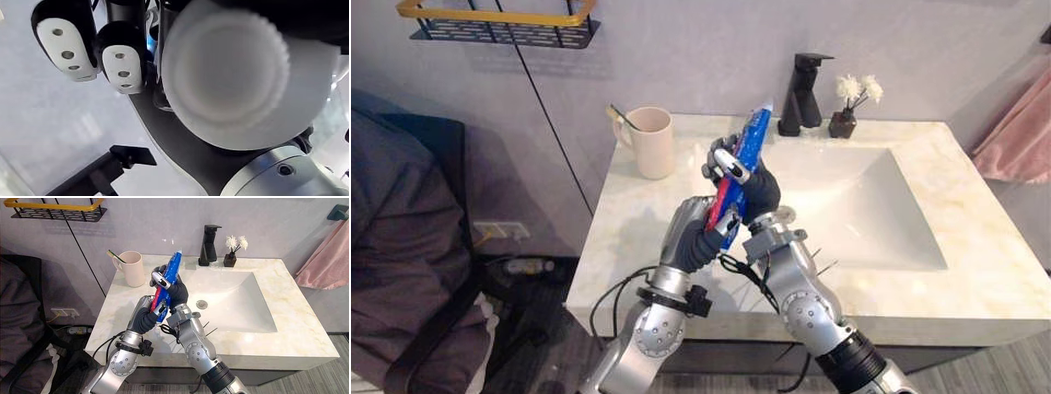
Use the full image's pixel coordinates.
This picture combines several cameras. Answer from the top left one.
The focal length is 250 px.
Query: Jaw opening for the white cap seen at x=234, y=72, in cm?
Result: 4.6 cm.
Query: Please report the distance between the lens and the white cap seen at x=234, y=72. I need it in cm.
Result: 6.7 cm.
